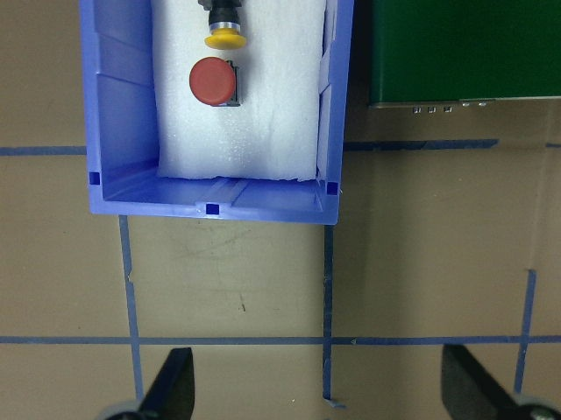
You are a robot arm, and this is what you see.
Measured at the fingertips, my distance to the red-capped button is 25.0 cm.
